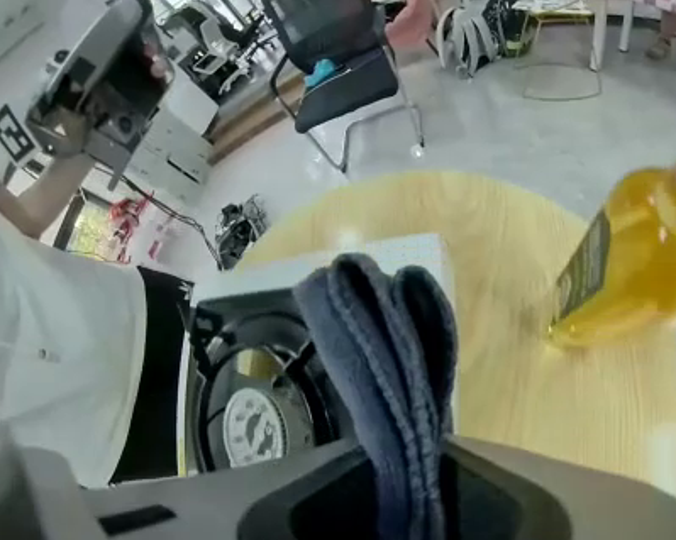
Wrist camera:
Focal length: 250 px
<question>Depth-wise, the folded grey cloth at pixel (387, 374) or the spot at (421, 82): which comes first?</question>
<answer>folded grey cloth at pixel (387, 374)</answer>
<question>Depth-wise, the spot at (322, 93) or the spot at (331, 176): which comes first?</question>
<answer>spot at (322, 93)</answer>
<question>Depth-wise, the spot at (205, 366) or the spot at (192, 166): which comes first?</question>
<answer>spot at (205, 366)</answer>
